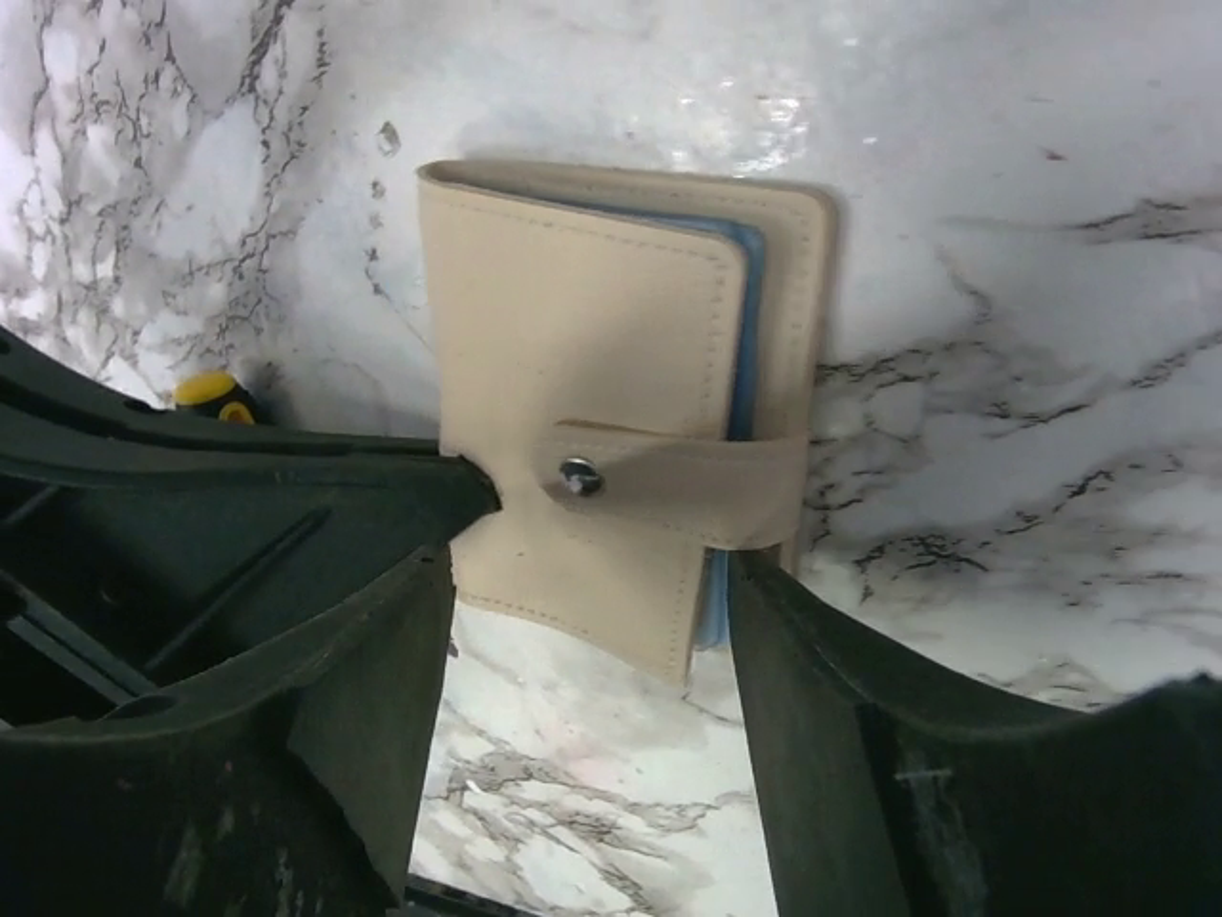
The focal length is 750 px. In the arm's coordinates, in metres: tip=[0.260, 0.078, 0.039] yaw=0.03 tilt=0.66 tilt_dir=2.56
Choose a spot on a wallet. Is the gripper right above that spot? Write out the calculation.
Wallet: pixel (625, 316)
Going straight down, the gripper lands at: (621, 531)
Offset right in the picture ≈ 0.002 m
Offset up in the picture ≈ 0.047 m
Picture right, in the arm's axes = (cos(yaw), sin(yaw)) = (cos(0.03), sin(0.03)) = (1.000, 0.030)
Picture up, in the arm's axes = (-sin(yaw), cos(yaw)) = (-0.030, 1.000)
Move = offset right * picture right + offset up * picture up = 0.002 * (1.000, 0.030) + 0.047 * (-0.030, 1.000) = (0.001, 0.047) m
Target = tip + move = (0.260, 0.078) + (0.001, 0.047) = (0.261, 0.125) m
Distance to move = sqrt(0.001^2 + 0.047^2) = 0.047 m
Lined up (within 0.02 m)? 0.047 >= 0.02, so no
